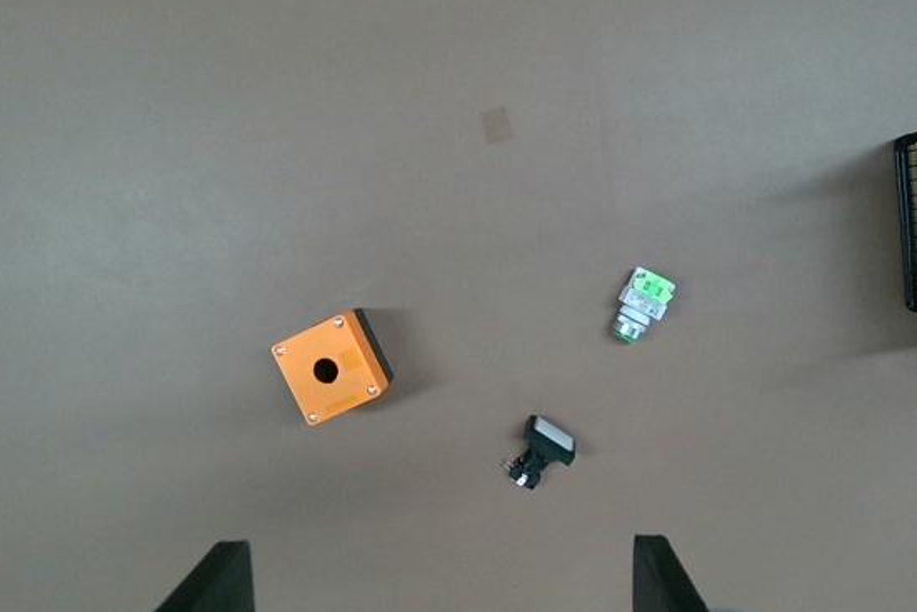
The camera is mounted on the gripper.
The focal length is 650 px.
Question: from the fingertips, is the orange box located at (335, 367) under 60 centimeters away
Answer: Yes.

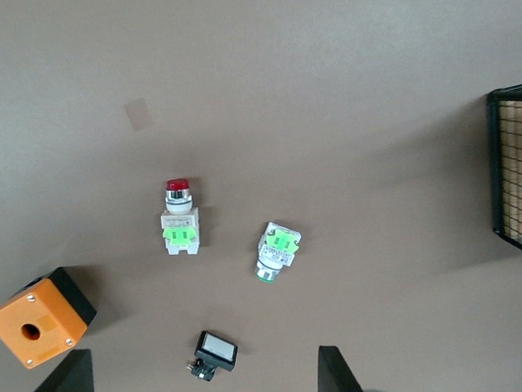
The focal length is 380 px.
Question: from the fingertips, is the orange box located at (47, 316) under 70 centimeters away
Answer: Yes.

